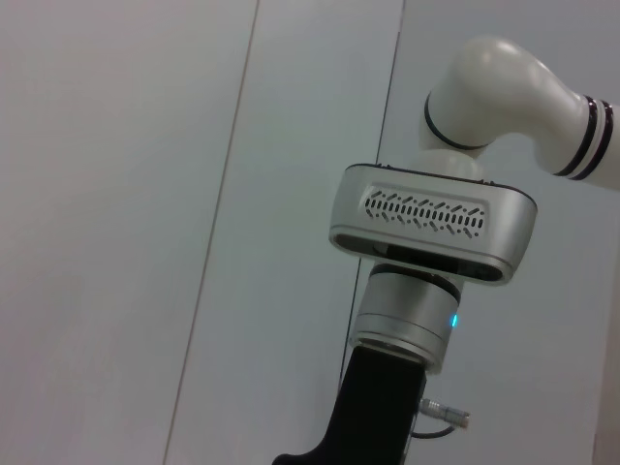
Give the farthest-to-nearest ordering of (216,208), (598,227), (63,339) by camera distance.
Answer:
1. (598,227)
2. (216,208)
3. (63,339)

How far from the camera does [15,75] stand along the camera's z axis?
18.89 inches

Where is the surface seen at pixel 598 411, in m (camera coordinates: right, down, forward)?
(0.389, 0.233, 0.788)

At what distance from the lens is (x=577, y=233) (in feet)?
2.770

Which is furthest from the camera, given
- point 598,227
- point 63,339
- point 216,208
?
point 598,227

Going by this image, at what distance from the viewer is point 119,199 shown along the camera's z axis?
56.6cm

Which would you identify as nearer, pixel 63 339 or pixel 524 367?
pixel 63 339

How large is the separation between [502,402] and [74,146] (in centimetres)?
66.5

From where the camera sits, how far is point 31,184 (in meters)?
0.496

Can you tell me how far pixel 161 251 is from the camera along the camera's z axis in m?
0.610

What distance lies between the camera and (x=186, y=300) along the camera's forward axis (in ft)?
2.112

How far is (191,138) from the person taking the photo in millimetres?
635

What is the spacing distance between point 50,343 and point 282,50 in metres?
0.450

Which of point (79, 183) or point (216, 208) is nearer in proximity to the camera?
point (79, 183)

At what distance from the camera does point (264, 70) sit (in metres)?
0.729

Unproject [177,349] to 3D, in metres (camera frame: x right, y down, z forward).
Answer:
(-0.135, 0.123, 0.637)

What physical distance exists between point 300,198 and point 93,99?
0.334 metres

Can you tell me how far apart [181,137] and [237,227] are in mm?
133

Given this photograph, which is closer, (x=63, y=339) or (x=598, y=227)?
(x=63, y=339)

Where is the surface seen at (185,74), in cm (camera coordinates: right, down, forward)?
(-12.4, -17.0, 62.3)

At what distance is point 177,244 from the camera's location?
2.060 ft

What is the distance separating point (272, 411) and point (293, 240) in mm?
228

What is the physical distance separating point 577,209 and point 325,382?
17.46 inches
